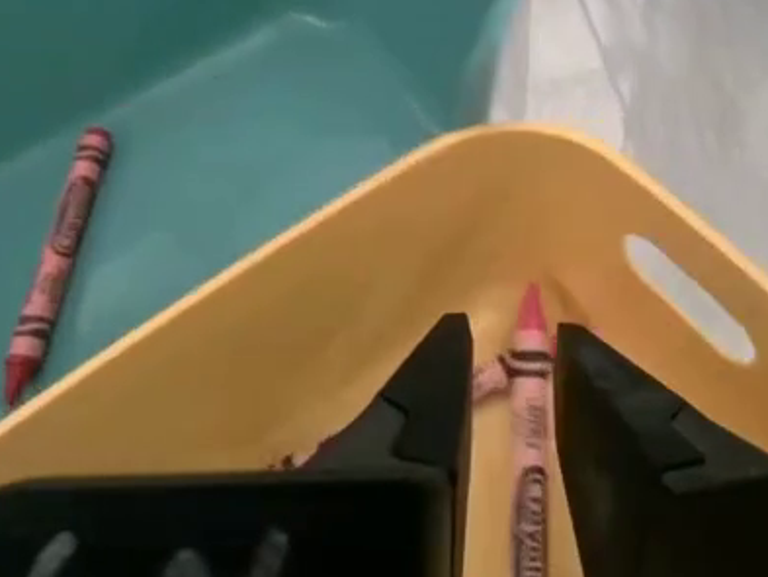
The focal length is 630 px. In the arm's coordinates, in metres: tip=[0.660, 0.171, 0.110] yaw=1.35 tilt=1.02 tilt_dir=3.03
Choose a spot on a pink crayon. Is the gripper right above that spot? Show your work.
Pink crayon: at (528, 427)
Going straight down, the gripper lands at: (533, 446)
Gap right in the image ≈ -0.001 m
Gap up in the image ≈ 0.004 m
Image right, in the arm's axes = (cos(yaw), sin(yaw)) = (cos(1.35), sin(1.35)) = (0.219, 0.976)
Image up, in the arm's axes = (-sin(yaw), cos(yaw)) = (-0.976, 0.219)
Move = gap right * image right + gap up * image up = -0.001 * (0.219, 0.976) + 0.004 * (-0.976, 0.219) = (-0.004, 0.000) m
Goal = tip + move = (0.660, 0.171) + (-0.004, 0.000) = (0.656, 0.171) m
Length of the move = sqrt((-0.004)^2 + 0.000^2) = 0.004 m
Lined up (within 0.02 m)? 0.004 < 0.02, so yes
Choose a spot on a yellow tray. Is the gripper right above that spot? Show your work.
Yellow tray: at (761, 311)
Going straight down, the gripper lands at: (533, 446)
Gap right in the image ≈ 0.043 m
Gap up in the image ≈ 0.006 m
Image right, in the arm's axes = (cos(yaw), sin(yaw)) = (cos(1.35), sin(1.35)) = (0.219, 0.976)
Image up, in the arm's axes = (-sin(yaw), cos(yaw)) = (-0.976, 0.219)
Move = gap right * image right + gap up * image up = 0.043 * (0.219, 0.976) + 0.006 * (-0.976, 0.219) = (0.004, 0.043) m
Goal = tip + move = (0.660, 0.171) + (0.004, 0.043) = (0.664, 0.214) m
Length of the move = sqrt(0.004^2 + 0.043^2) = 0.043 m
Lined up (within 0.02 m)? 0.043 >= 0.02, so no
